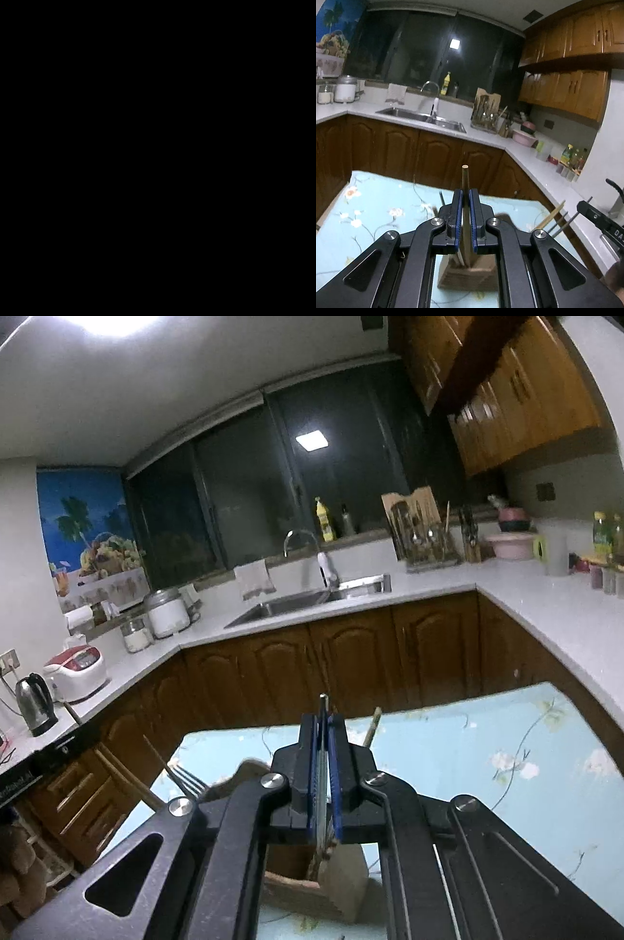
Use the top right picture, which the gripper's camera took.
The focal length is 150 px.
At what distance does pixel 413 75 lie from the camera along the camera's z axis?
1.541 meters

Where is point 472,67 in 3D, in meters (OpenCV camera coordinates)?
(0.038, -1.052, 1.620)

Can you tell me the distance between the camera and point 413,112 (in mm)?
1494

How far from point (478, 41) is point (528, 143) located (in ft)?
4.622

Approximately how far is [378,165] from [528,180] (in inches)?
47.64

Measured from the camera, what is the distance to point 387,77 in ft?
4.899

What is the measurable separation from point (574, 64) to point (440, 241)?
4.453 feet

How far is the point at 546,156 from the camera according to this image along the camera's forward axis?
1211 mm

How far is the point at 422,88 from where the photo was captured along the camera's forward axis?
1461 millimetres

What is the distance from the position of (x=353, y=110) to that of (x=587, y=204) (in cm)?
147.3

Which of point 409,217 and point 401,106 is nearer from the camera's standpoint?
point 409,217

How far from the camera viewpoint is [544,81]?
125.9 centimetres

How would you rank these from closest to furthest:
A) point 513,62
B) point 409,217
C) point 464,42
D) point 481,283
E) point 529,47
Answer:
1. point 481,283
2. point 409,217
3. point 529,47
4. point 464,42
5. point 513,62

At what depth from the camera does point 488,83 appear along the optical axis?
1.706 m

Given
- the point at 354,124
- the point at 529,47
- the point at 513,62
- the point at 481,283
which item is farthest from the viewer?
the point at 513,62

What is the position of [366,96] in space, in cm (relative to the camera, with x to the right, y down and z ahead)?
(-121.7, -69.4, 138.5)

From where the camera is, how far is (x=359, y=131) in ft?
3.341

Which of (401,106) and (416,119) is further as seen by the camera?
(401,106)

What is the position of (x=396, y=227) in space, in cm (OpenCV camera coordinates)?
(-18.2, 18.6, 31.3)

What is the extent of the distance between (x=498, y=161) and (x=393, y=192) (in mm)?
1028

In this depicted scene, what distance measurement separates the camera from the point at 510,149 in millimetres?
1240

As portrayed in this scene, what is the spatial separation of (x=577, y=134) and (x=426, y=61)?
1807mm

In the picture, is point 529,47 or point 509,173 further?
point 529,47
